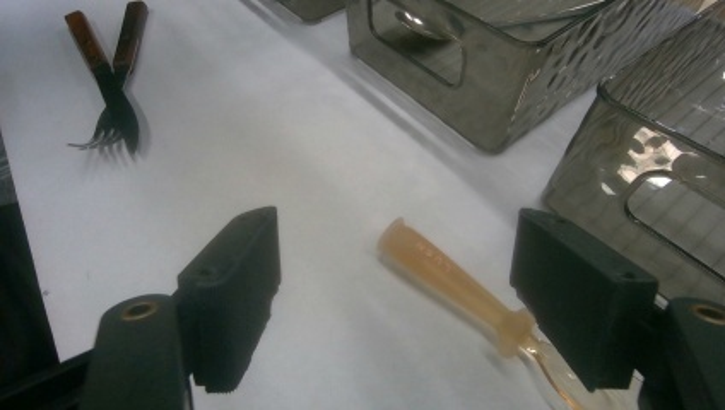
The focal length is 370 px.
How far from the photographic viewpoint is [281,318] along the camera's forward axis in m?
0.18

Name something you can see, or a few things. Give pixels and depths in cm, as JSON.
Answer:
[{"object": "amber plastic spoon", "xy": [453, 282], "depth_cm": 17.3}, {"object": "fork", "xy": [106, 94], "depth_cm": 27.1}]

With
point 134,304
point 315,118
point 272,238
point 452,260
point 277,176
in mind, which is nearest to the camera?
point 134,304

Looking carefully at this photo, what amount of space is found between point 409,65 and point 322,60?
84 millimetres

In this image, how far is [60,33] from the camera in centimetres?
32.8

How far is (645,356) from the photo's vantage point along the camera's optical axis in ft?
0.22

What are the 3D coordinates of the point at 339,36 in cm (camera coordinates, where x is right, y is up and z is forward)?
(-1.9, 14.2, 31.1)

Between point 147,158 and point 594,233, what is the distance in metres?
0.27

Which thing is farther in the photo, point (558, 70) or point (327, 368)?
point (558, 70)

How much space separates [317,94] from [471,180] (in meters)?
0.13

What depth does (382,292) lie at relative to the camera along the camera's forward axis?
18.4 cm

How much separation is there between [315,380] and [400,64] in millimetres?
198

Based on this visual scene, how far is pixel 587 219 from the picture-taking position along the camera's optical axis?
18.5 cm

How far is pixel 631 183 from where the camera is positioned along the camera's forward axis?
0.508 feet

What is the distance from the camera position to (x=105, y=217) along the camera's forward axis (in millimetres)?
216

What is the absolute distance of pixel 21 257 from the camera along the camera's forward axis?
0.678 ft

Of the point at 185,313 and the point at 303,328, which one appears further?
the point at 303,328

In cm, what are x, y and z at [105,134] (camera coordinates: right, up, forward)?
(-17.6, 4.9, 25.3)
